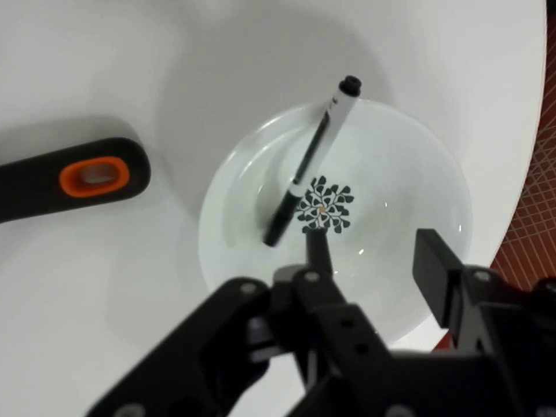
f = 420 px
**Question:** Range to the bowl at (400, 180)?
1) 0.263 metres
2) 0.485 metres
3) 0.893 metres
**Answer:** 1

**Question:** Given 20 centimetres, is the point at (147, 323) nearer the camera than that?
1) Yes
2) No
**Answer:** 2

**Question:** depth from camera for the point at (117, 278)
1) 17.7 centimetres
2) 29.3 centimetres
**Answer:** 2

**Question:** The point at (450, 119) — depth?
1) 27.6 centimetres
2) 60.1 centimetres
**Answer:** 1

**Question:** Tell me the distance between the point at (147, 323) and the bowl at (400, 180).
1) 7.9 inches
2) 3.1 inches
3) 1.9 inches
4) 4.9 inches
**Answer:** 1

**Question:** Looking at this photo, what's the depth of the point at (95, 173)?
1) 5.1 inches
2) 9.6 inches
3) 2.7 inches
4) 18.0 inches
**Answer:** 2

